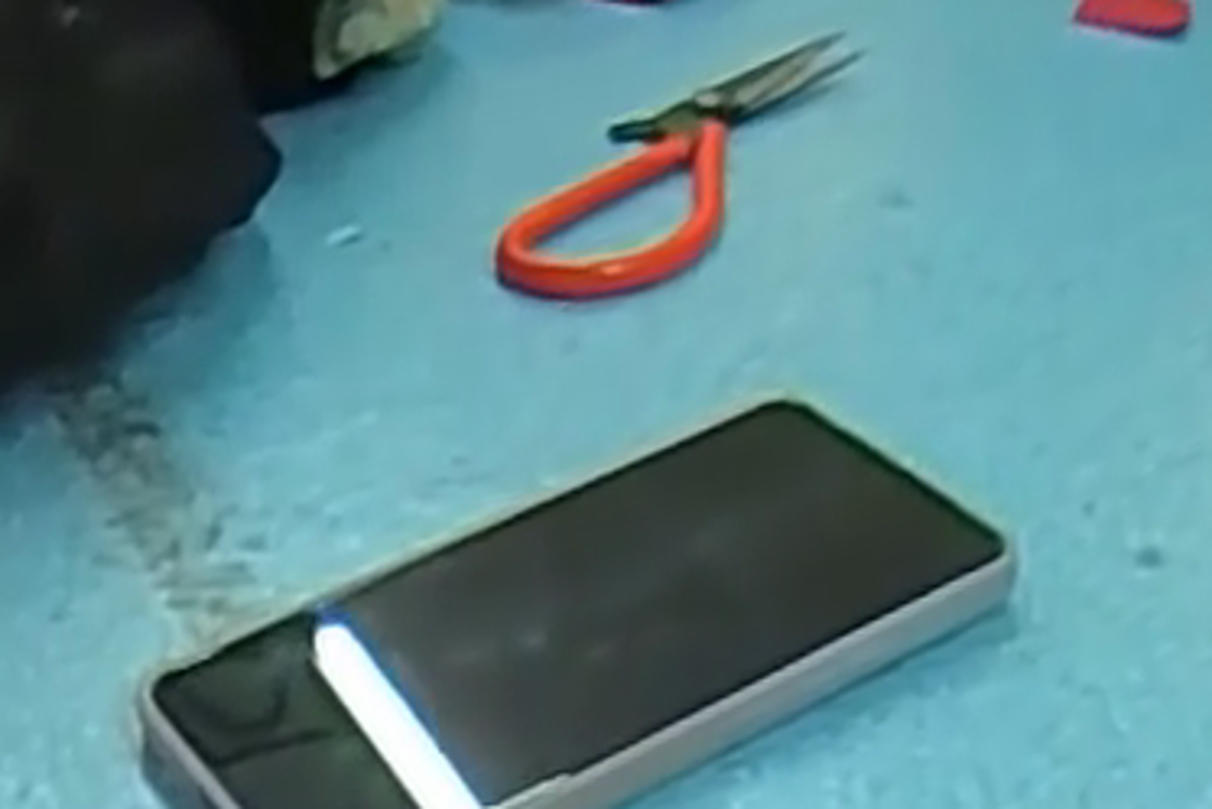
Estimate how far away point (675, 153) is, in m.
0.632
